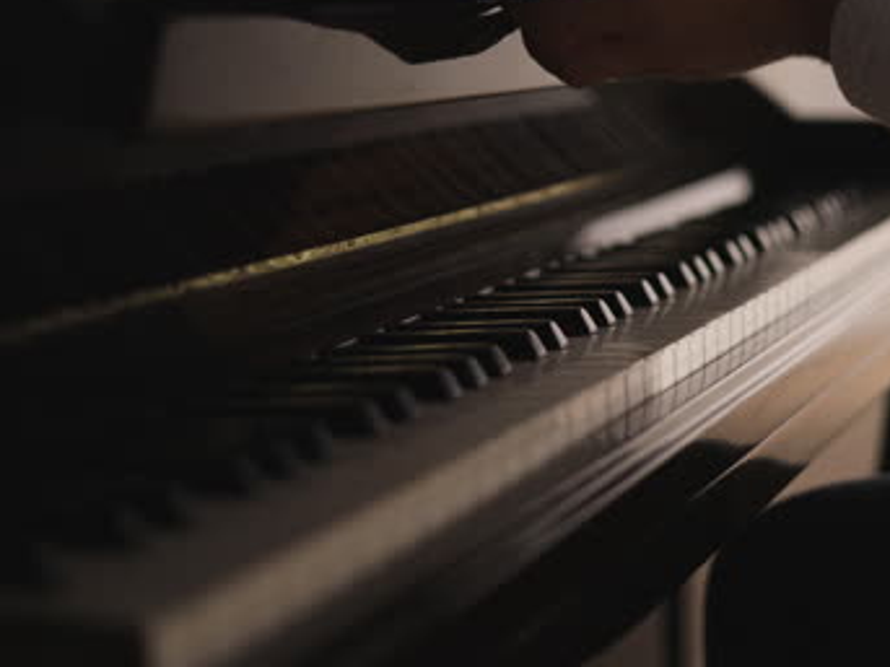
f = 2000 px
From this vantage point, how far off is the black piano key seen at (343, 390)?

Approximately 90.4cm.

